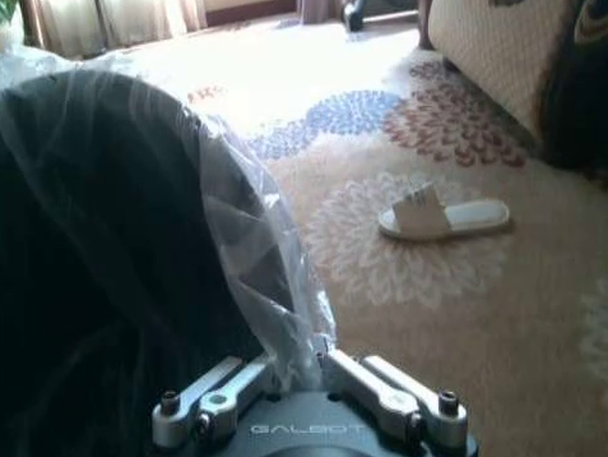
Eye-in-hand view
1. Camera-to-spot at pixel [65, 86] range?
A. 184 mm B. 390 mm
A
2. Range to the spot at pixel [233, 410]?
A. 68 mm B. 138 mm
B
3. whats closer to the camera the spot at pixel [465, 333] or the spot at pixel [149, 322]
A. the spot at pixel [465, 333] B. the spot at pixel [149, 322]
B
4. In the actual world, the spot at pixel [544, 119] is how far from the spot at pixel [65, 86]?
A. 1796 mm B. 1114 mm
B
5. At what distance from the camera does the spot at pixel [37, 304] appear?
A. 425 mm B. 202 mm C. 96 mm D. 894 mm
B
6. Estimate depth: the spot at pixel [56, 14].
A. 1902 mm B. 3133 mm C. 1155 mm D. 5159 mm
B
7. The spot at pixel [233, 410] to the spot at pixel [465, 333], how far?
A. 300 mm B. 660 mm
B
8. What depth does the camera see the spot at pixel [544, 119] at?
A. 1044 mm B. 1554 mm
A
